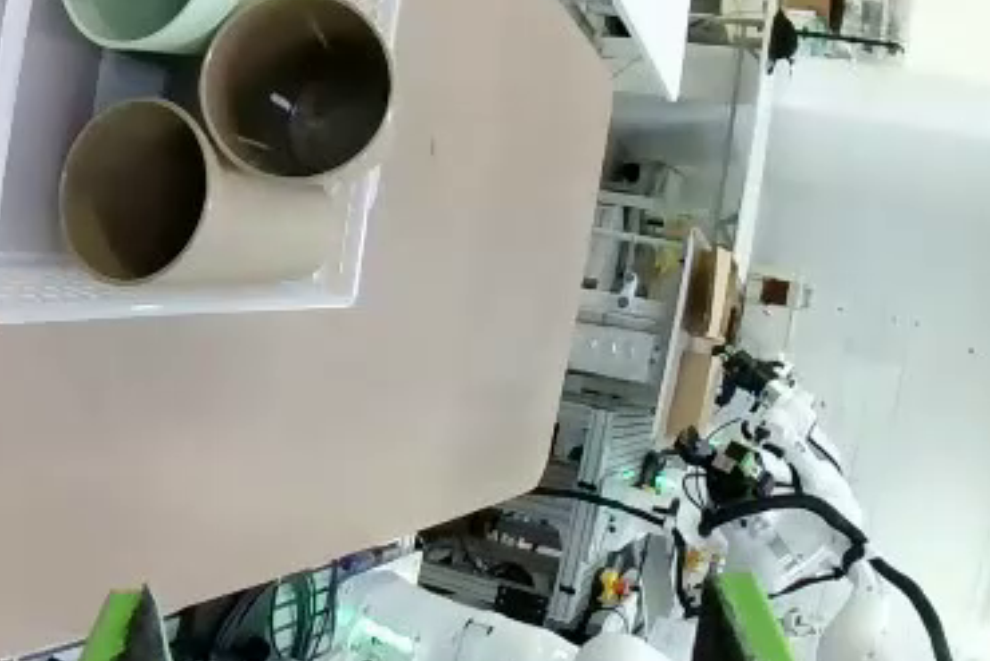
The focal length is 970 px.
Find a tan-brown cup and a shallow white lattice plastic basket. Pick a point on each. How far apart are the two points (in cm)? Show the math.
Tan-brown cup: pixel (292, 92), depth: about 46.6 cm
Shallow white lattice plastic basket: pixel (9, 81), depth: about 32.7 cm
Gap in the image plane: about 9.2 cm
Depth gap = 46.6 - 32.7 = 13.9 cm
Distance = sqrt(gap in the image plane^2 + depth gap^2) = sqrt(9.2^2 + 13.9^2) = 16.7 cm
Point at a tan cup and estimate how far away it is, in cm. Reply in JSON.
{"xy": [151, 207], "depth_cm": 46.0}
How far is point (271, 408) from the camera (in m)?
0.658
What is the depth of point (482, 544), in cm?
281.7
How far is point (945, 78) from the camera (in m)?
3.969
